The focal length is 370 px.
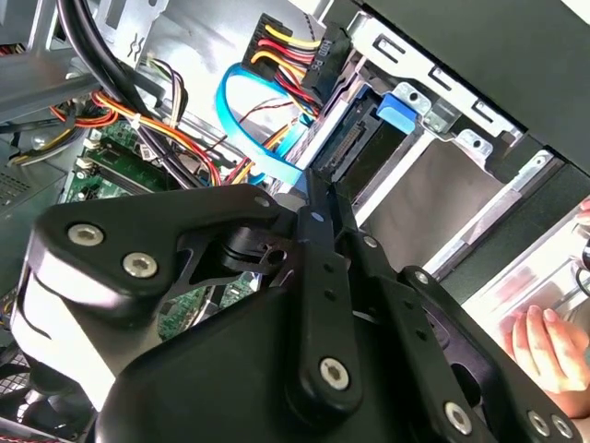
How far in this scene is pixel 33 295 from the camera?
0.074 meters

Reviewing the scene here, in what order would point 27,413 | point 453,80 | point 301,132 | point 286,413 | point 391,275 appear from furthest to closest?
point 27,413
point 301,132
point 453,80
point 391,275
point 286,413

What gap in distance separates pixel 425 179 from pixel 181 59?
0.216m

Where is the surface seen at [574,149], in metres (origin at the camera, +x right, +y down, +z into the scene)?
(0.109, -0.027, 0.140)

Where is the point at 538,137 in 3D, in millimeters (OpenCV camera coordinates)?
(95, -32, 140)

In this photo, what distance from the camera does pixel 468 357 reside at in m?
0.099

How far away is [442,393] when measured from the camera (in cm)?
6.9

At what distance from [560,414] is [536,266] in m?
0.348

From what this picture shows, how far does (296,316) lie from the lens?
0.253 ft

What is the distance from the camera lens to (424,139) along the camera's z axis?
0.161m

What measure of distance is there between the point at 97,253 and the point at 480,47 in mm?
135

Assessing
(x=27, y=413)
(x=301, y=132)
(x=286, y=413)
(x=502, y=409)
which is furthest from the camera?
(x=27, y=413)

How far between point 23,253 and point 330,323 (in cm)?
37.7

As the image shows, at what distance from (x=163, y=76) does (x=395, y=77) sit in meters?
0.218

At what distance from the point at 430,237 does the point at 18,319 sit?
0.210 metres

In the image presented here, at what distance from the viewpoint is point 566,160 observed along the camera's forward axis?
14.3 cm

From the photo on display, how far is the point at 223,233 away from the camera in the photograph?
103 mm

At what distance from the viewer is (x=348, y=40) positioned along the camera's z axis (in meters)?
0.128

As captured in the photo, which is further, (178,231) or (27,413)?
(27,413)

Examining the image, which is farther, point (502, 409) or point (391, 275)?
point (391, 275)

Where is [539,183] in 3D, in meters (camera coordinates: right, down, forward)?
(0.102, -0.015, 0.150)

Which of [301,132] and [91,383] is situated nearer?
[91,383]

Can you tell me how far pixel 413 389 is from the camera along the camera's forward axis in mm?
71
